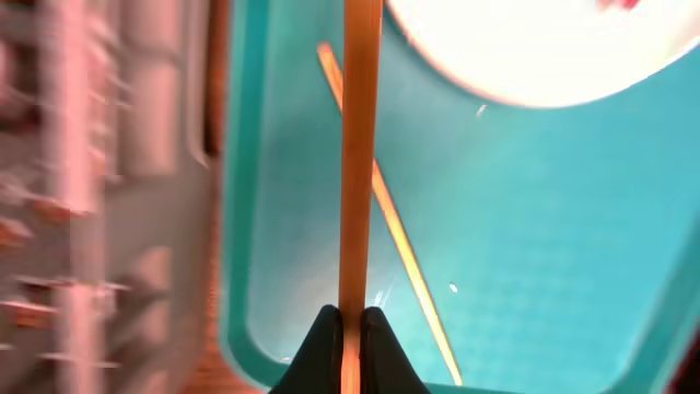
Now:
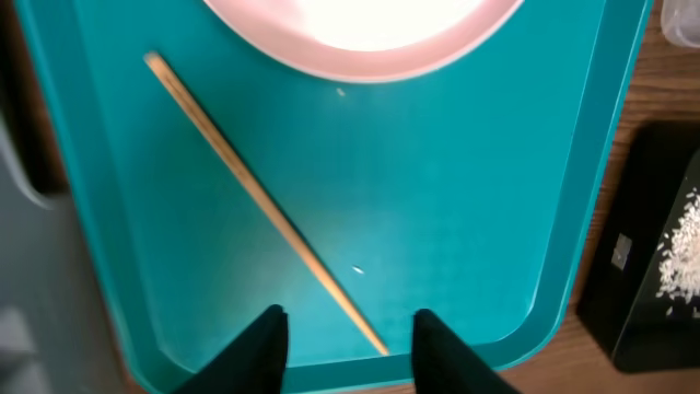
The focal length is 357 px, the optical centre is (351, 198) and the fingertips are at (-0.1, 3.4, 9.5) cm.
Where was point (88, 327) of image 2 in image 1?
[198, 286]
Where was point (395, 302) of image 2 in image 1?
[480, 331]
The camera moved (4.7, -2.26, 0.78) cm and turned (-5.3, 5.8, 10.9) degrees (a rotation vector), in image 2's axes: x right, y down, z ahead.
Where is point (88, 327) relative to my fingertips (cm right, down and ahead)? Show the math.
In image 1: (198, 286)
Lens distortion: small
With the camera's turn undone = (198, 286) rotated by (5.3, -5.8, -10.9) degrees = (175, 286)
Shift in x = 175 - 88 = 87 px
Pixels from centre = 175 - 351 = -176 px
Depth = (focal length × move right - pixels from centre × move ahead) / shift = (357 × 4.7 - (-176) × 0.78) / 87 = (1677.9 - (-137.28)) / 87 = 1815.18 / 87 = 20.9 cm
Right of the camera ≈ -15.7 cm
Down from the camera ≈ 7.7 cm
From the fingertips = (right, down, depth) - fingertips = (-15.7, 7.7, 20.9) - (-0.1, 3.4, 9.5) = (-15.6, 4.3, 11.4) cm
Between the fingers? no
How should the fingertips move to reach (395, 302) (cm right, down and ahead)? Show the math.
In image 1: (480, 331)
Lens distortion: small
With the camera's turn undone = (480, 331) rotated by (5.3, -5.8, -10.9) degrees = (456, 269)
Shift in x = 456 - 395 = 61 px
Pixels from centre = 456 - 351 = 105 px
Depth = (focal length × move right - pixels from centre × move ahead) / shift = (357 × 4.7 - 105 × 0.78) / 61 = (1677.9 - 81.9) / 61 = 1596 / 61 = 26.2 cm
Right of the camera = (x - centre x) × depth / focal length = (395 - 351) × 26.2 / 357 = 3.2 cm
Down from the camera = (y - centre y) × depth / focal length = (302 - 198) × 26.2 / 357 = 7.6 cm
From the fingertips = (right, down, depth) - fingertips = (3.2, 7.6, 26.2) - (-0.1, 3.4, 9.5) = (3.3, 4.2, 16.7) cm
Between the fingers? no
